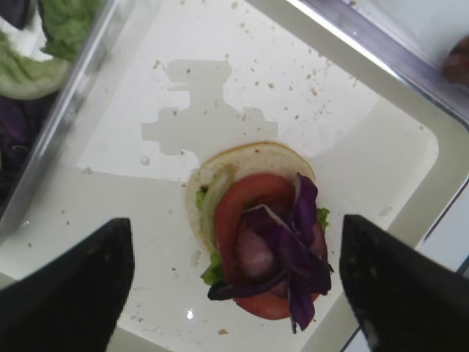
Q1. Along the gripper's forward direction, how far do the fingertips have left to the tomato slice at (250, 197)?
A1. about 91 mm

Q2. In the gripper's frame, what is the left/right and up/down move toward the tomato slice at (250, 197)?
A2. 9 mm right, 31 mm down

